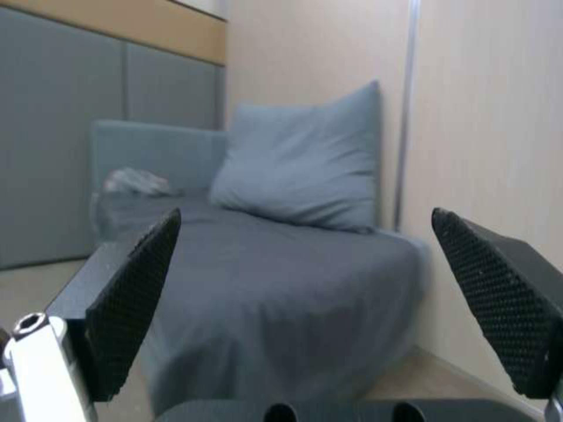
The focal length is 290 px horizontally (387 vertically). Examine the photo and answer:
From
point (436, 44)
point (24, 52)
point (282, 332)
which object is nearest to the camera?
point (282, 332)

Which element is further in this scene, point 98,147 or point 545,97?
point 98,147

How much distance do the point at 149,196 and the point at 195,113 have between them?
28.86 inches

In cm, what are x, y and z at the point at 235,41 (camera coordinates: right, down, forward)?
(-30.3, -81.0, 181.0)

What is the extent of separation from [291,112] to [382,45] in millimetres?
397

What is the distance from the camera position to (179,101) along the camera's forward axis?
1.819 m

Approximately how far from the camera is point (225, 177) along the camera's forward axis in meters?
1.208

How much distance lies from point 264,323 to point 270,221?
58.3cm

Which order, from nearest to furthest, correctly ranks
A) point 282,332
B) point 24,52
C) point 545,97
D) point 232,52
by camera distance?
point 282,332 → point 545,97 → point 24,52 → point 232,52

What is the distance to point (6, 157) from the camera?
1.366 m

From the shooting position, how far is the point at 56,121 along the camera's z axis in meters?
1.465

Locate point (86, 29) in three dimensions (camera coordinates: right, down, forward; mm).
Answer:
(-1043, -722, 1499)

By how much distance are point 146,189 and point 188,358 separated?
1095 millimetres

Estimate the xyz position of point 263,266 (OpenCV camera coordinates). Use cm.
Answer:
(-4.3, 9.3, 63.1)

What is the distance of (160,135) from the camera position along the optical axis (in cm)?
161.8

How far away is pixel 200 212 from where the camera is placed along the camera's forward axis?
1065 mm

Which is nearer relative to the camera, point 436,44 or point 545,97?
point 545,97

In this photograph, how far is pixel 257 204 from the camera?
1.092 metres

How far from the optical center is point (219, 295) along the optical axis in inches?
19.33

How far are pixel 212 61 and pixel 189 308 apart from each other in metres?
1.721

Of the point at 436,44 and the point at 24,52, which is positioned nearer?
the point at 436,44

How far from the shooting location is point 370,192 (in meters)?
1.050

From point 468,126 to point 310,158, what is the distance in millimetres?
518
